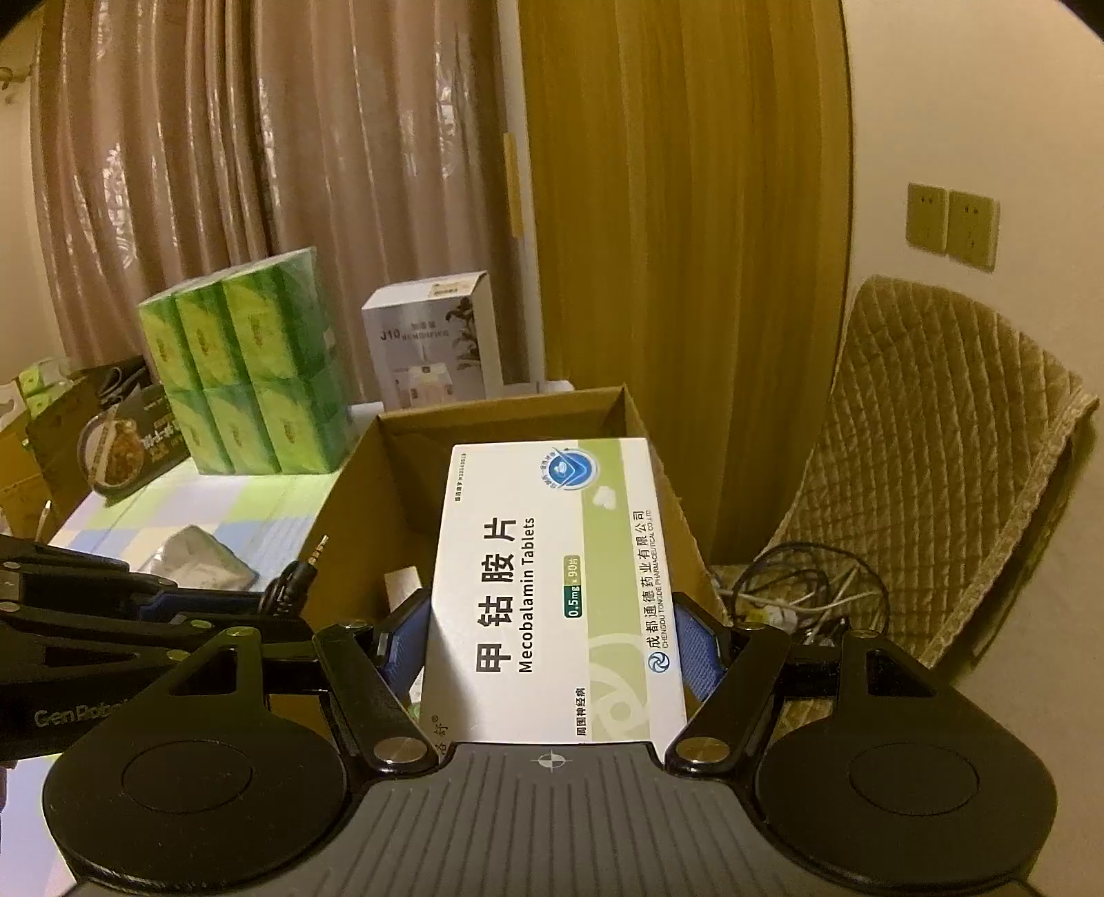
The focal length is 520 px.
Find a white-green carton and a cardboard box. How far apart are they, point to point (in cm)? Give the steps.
White-green carton: at (553, 643), depth ≈ 12.3 cm
Cardboard box: at (431, 331), depth ≈ 55.7 cm
Offset across the image ≈ 24.4 cm
Depth offset = 55.7 − 12.3 = 43.4 cm
Straight-line distance = √(offset across the image² + depth offset²) = √(24.4² + 43.4²) = 49.8 cm
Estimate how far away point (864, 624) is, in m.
0.601
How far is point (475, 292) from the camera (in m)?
0.556
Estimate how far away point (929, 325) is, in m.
0.485
